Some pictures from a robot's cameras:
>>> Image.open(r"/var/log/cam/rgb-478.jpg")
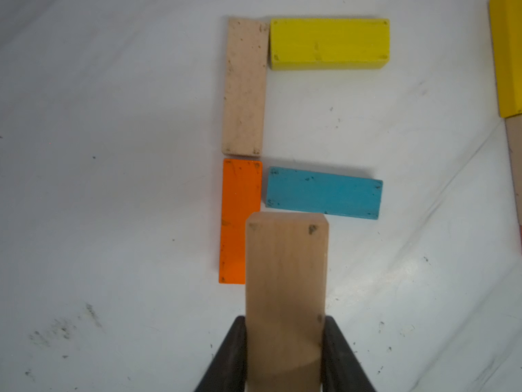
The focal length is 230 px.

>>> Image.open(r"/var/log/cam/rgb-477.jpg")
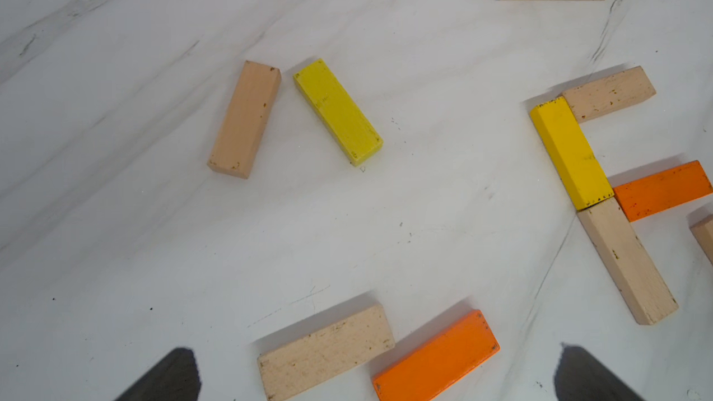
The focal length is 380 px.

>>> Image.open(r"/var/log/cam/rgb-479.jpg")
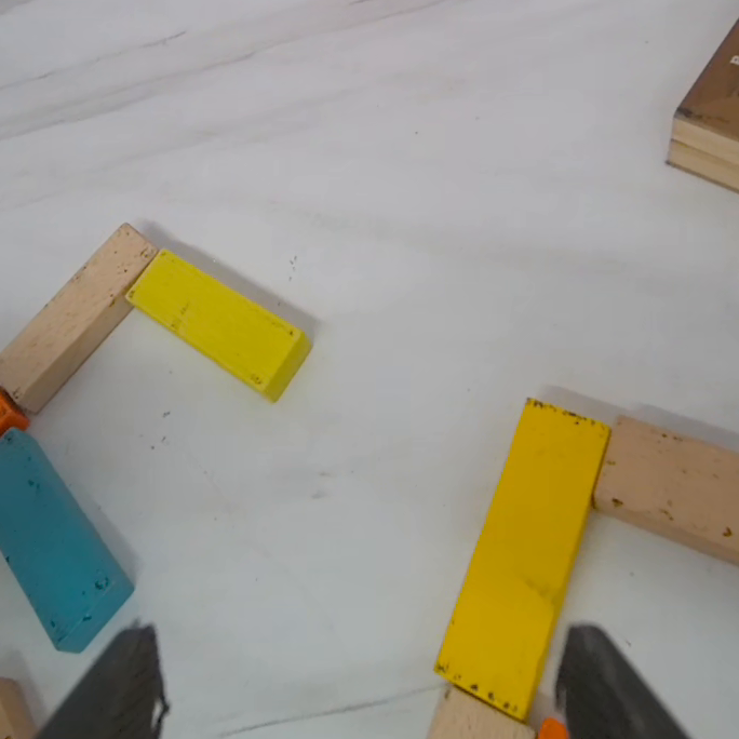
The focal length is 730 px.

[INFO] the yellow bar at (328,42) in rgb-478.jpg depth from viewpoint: 16.6 centimeters
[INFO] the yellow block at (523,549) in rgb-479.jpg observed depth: 23.7 centimeters
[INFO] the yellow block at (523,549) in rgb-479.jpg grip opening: 3.0 centimeters
